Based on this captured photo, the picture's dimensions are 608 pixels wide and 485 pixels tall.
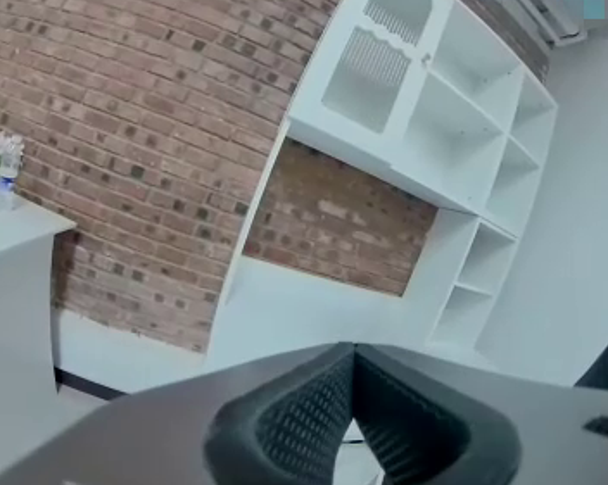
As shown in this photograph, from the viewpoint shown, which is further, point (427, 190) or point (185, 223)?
point (185, 223)

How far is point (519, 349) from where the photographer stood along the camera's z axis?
0.915 m

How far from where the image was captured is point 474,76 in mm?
819

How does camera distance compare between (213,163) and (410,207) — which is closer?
(213,163)

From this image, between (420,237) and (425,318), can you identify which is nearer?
(425,318)

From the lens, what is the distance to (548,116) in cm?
74.0

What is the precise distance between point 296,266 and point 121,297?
0.667 meters

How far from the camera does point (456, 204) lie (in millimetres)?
747

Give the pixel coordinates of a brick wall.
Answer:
(109, 45)

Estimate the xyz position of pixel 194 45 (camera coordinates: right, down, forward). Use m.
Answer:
(-0.388, -0.635, 0.716)

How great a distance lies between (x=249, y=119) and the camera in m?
0.823

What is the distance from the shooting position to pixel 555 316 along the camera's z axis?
79.8 centimetres

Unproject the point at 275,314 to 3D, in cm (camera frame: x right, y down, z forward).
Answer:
(-10.4, 25.7, 92.5)

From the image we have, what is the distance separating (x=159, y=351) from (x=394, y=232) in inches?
40.99

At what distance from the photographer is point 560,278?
0.811 meters

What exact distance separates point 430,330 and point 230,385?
0.910 meters

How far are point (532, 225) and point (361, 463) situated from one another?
4.169ft

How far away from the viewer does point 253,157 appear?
0.860m
